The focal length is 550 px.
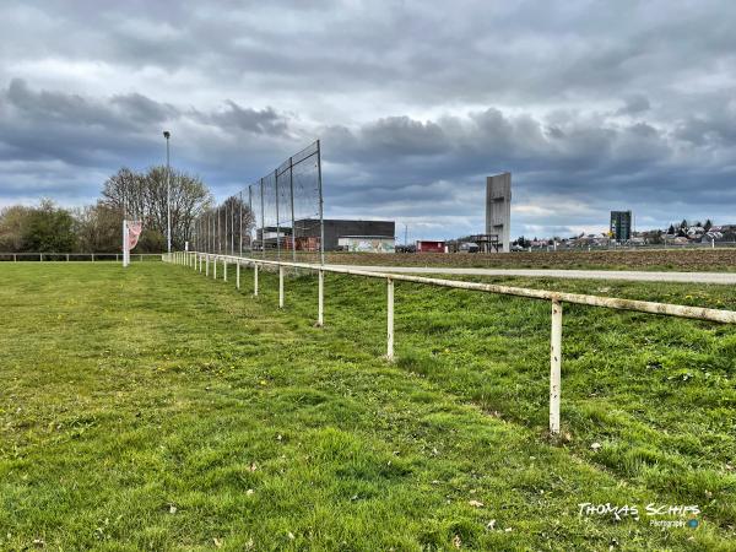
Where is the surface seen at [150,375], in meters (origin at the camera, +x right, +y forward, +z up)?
(-2.26, 5.74, -1.04)

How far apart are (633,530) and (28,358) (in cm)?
657

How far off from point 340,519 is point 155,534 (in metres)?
0.85

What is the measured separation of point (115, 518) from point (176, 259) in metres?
44.0

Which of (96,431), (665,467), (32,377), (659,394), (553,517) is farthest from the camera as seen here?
(32,377)

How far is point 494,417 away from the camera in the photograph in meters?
4.37

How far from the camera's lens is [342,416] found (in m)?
4.30

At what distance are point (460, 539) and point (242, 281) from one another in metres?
16.8

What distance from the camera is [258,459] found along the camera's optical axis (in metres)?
3.41

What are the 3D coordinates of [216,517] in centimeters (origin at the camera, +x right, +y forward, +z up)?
(-74, 271, -118)

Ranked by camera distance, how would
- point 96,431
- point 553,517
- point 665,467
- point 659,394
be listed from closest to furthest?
point 553,517, point 665,467, point 96,431, point 659,394

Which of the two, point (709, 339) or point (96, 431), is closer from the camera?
point (96, 431)

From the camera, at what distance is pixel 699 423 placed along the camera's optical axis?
4105 millimetres

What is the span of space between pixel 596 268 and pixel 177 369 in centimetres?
1143

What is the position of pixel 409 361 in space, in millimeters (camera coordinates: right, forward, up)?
(469, 6312, -973)

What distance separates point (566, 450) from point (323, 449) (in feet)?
5.19

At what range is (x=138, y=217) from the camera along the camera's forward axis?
221 ft

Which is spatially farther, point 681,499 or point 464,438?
point 464,438

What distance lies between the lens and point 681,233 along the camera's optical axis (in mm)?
59281

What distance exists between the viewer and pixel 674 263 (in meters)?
14.5

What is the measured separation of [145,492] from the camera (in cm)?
295

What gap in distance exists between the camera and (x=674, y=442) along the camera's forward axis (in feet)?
12.3

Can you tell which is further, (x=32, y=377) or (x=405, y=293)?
(x=405, y=293)
